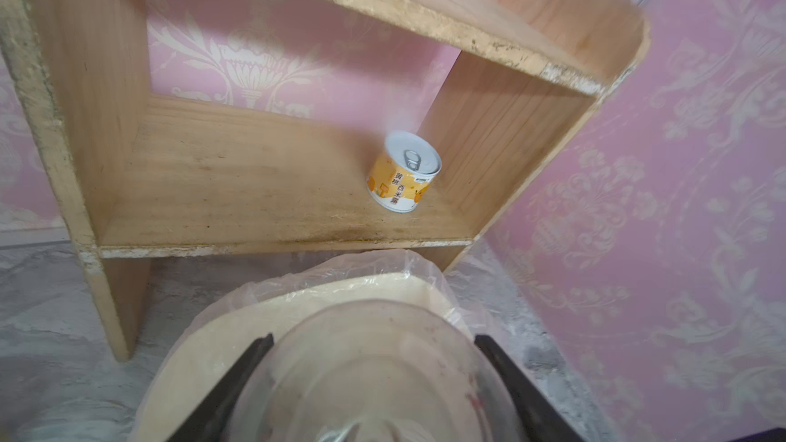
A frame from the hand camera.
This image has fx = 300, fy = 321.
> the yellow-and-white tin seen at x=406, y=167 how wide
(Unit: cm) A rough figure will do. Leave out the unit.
7
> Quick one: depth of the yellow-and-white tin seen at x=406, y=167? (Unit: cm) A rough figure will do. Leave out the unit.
34
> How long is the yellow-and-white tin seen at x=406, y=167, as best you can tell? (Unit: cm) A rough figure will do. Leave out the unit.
9
